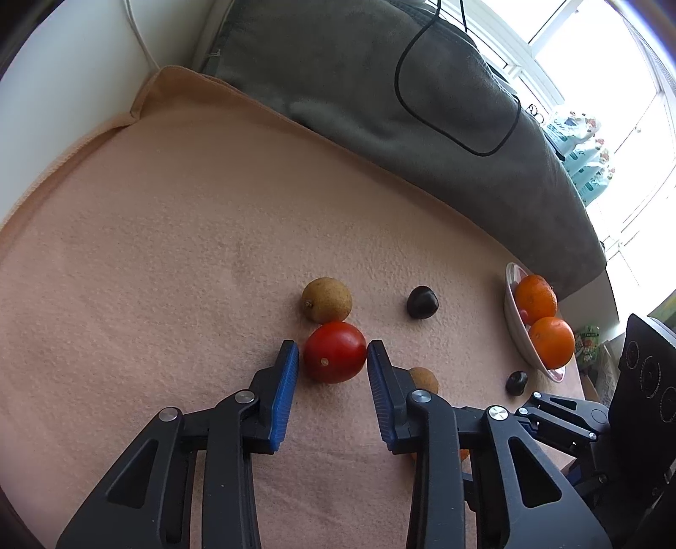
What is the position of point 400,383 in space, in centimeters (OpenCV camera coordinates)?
(2.5, 3.8, 9.0)

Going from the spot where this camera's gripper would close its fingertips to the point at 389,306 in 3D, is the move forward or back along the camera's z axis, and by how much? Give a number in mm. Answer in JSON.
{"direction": "forward", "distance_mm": 50}

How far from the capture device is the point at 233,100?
0.200m

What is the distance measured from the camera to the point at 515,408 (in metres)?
0.187

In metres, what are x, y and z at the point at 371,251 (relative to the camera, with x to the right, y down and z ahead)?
(0.030, -0.023, 0.202)

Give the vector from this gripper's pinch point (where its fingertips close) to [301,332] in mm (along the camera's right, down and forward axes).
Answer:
(-17, -7, 5)

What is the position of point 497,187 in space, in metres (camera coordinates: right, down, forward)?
(0.208, -0.119, 0.265)

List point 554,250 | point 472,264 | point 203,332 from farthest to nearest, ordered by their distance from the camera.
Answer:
1. point 554,250
2. point 472,264
3. point 203,332

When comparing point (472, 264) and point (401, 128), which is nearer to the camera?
point (401, 128)

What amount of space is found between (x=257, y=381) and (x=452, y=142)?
296mm

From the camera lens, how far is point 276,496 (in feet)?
0.263

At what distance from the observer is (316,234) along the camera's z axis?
18.3 cm

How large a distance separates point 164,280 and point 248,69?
0.241 m

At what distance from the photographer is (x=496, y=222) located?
319 millimetres

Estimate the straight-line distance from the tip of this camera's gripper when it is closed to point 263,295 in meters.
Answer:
0.046

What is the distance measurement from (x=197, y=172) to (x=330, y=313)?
13.8 cm

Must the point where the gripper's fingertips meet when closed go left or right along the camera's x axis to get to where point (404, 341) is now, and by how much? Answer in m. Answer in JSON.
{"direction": "right", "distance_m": 0.049}

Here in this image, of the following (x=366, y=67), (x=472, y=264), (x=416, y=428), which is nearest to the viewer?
(x=416, y=428)

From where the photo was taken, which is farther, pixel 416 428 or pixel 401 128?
pixel 401 128

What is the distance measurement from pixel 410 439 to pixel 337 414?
5.7 centimetres

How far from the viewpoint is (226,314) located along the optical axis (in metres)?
0.119

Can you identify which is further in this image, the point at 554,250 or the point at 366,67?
the point at 554,250

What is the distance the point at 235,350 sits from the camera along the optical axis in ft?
0.366

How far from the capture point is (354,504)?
9.1 cm

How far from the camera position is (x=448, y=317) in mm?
207

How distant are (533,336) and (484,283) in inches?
3.68

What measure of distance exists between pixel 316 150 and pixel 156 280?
206mm
